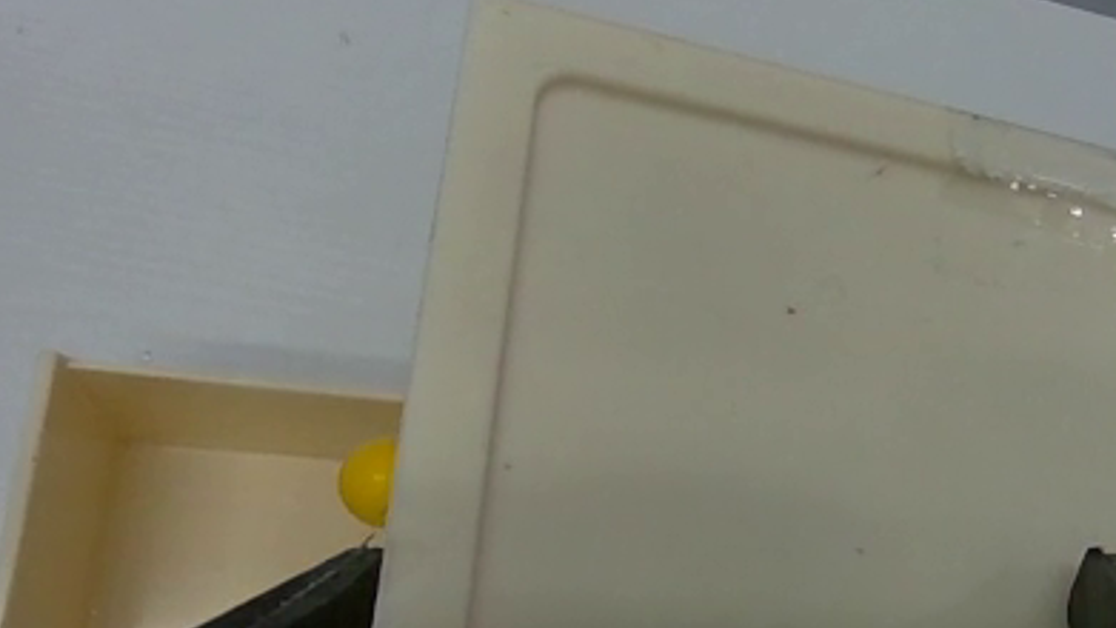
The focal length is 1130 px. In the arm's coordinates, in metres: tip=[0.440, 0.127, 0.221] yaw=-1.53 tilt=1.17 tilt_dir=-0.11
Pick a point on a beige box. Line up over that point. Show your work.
Beige box: pixel (175, 495)
Going straight down, the gripper lands at: (726, 575)
Gap right in the image ≈ -0.103 m
Gap up in the image ≈ 0.050 m
Image right, in the arm's axes = (cos(yaw), sin(yaw)) = (cos(-1.53), sin(-1.53)) = (0.041, -0.999)
Image up, in the arm's axes = (-sin(yaw), cos(yaw)) = (0.999, 0.041)
Move = gap right × image right + gap up × image up = -0.103 × (0.041, -0.999) + 0.050 × (0.999, 0.041) = (0.046, 0.105) m
Target = tip + move = (0.440, 0.127) + (0.046, 0.105) = (0.486, 0.232) m
Distance to move = √(0.046² + 0.105²) = 0.115 m
Lined up to begin with (within 0.02 m)? 0.115 ≥ 0.02, so no
